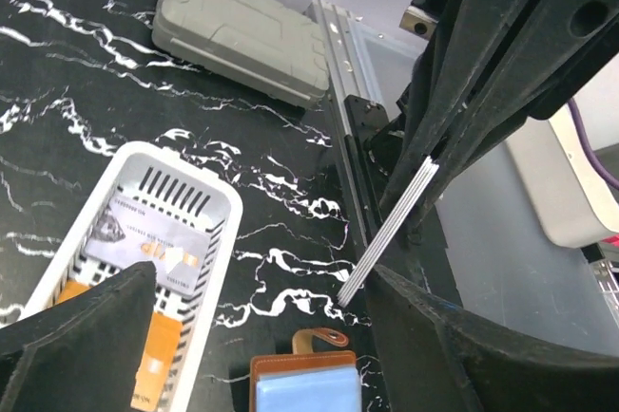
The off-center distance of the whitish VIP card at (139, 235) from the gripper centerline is nine centimetres to the left.
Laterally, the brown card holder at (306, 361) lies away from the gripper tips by four centimetres to the right.
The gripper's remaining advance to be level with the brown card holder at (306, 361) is four centimetres.
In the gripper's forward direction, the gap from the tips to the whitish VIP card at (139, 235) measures eleven centimetres.
